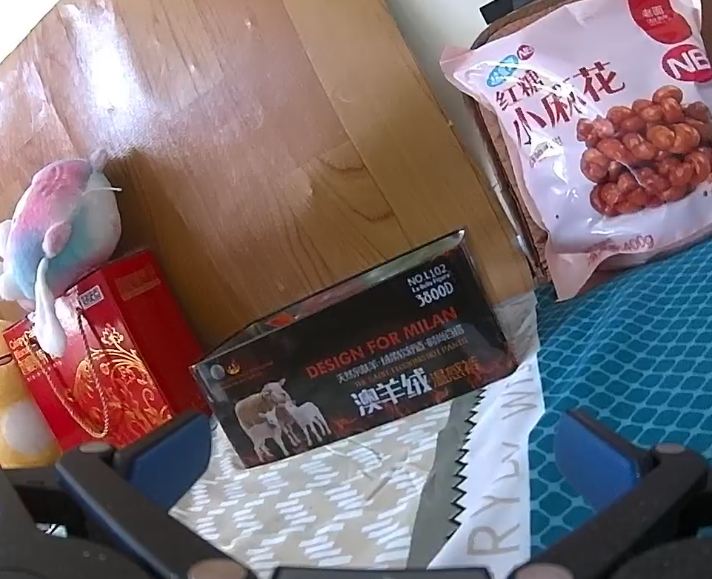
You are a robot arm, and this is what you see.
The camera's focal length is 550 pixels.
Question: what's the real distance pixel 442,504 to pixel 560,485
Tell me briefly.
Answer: Looks like 5.5 cm.

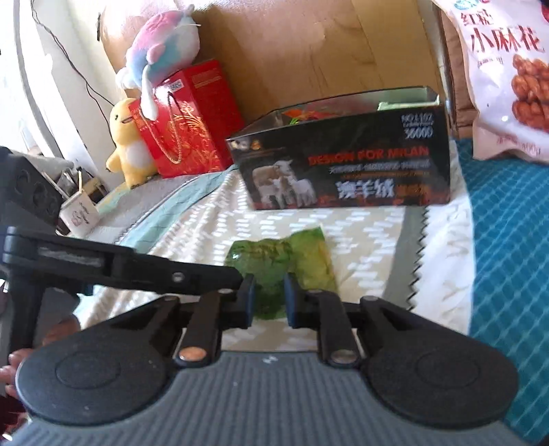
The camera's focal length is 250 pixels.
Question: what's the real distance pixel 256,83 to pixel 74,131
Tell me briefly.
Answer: Looks like 63.1 cm.

